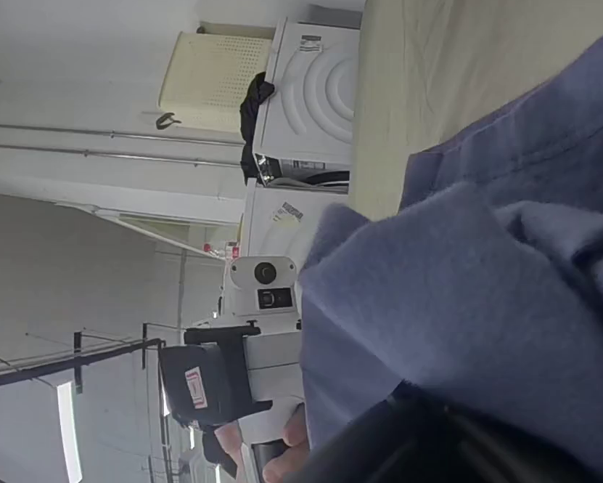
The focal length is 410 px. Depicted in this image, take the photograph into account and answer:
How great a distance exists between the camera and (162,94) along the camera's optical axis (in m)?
1.64

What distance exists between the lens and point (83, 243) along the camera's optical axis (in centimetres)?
651.7

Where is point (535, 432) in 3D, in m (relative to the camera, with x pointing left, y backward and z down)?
(-0.041, -0.064, 0.038)

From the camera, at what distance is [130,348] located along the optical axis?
21.439ft

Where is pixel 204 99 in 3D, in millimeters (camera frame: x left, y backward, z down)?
(420, -1632, -553)

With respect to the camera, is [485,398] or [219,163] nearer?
[485,398]

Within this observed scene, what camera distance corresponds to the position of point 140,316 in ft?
22.78

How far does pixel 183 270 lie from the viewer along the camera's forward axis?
732.0cm

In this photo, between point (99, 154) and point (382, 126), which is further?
point (99, 154)

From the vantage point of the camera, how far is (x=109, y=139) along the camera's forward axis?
7.698 ft

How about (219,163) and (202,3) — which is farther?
(219,163)

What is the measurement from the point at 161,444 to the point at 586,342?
298.61 inches

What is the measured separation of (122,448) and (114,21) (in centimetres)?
681.7

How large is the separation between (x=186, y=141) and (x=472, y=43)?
232.2 centimetres

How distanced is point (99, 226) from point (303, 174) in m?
6.36

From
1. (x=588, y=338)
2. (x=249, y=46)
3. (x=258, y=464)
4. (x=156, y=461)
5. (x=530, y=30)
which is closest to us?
(x=588, y=338)

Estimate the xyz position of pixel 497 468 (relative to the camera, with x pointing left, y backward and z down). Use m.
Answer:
(-0.032, -0.063, 0.043)

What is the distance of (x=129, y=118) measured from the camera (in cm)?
234.9

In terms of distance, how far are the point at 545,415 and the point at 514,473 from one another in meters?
0.01

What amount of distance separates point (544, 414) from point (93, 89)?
2.88 meters

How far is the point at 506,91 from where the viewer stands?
0.12m

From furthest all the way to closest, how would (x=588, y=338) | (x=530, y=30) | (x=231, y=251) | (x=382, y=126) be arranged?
(x=231, y=251)
(x=382, y=126)
(x=530, y=30)
(x=588, y=338)

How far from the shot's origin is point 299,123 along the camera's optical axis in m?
1.37
